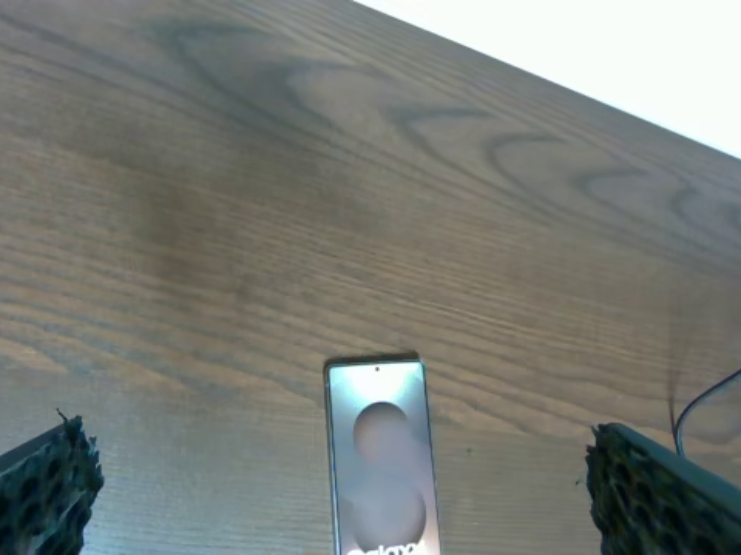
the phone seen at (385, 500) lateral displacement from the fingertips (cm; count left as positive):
-3.7
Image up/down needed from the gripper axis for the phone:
down
